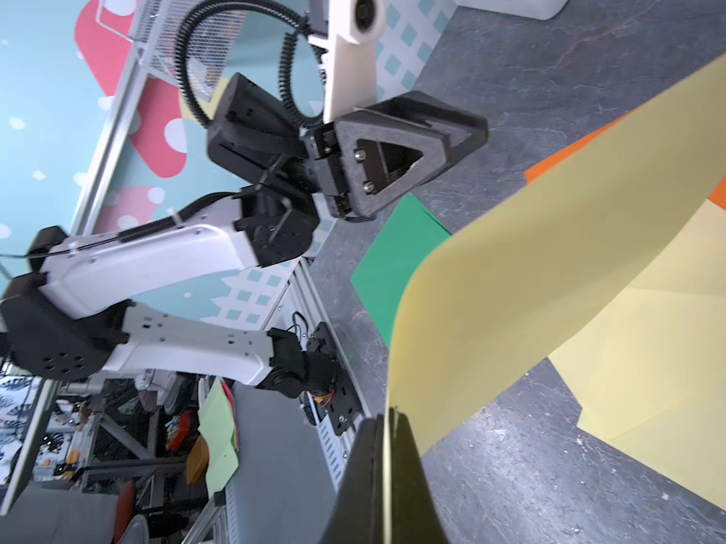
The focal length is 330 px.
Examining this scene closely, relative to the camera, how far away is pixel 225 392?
36.85 inches

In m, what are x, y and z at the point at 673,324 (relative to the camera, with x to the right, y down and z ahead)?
(0.270, 0.043, 0.276)

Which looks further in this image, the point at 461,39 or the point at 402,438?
the point at 461,39

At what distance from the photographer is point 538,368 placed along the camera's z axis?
35.2 cm

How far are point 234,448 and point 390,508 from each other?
916 millimetres

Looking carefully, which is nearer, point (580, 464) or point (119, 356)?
point (580, 464)

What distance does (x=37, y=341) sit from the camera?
0.320m

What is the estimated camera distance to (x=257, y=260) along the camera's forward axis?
1.152ft

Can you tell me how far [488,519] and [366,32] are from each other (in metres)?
0.443

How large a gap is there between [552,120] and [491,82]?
141 millimetres

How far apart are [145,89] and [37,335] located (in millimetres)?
413

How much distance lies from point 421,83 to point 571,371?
0.555 meters

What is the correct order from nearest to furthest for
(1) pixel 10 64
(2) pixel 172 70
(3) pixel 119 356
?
(3) pixel 119 356 < (2) pixel 172 70 < (1) pixel 10 64

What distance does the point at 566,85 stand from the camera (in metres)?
0.402

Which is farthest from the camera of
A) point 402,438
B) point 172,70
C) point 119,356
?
point 172,70

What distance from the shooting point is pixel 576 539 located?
0.971ft

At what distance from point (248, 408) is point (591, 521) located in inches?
30.01

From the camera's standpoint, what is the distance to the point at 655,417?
0.272m

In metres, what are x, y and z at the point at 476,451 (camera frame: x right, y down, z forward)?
(0.132, 0.193, 0.384)

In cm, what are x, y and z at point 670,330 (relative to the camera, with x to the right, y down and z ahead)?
(26.7, 4.7, 27.6)

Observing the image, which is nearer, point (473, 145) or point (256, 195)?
point (473, 145)

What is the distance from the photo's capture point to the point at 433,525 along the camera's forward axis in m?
0.064

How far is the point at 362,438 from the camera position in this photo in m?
0.088
